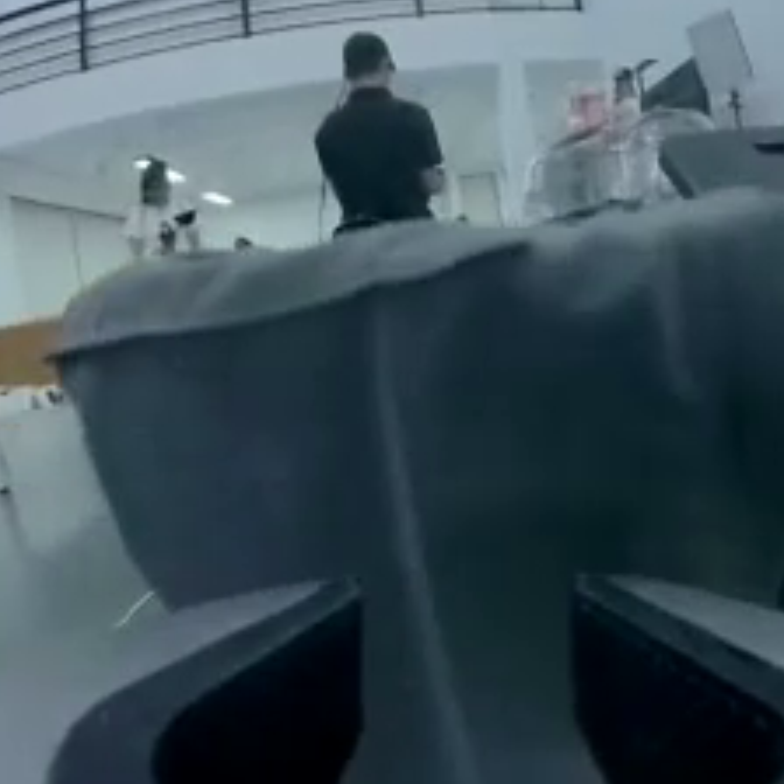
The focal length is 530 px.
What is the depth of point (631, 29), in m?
3.696
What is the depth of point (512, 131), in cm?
437.6
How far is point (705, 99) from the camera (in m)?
2.643
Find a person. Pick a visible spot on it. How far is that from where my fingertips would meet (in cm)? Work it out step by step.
Where the fingertips would meet: at (501, 561), depth ≈ 11.0 cm
Person: at (372, 152), depth ≈ 178.3 cm
Ahead = object depth - fingertip depth = 178.3 - 11.0 = 167.3 cm
Right of the fingertips ≈ -33.0 cm
Down from the fingertips ≈ -63.2 cm
Straight-line distance = √(ahead² + right² + down²) = √(167.3² + (-33.0)² + (-63.2)²) = 181.9 cm
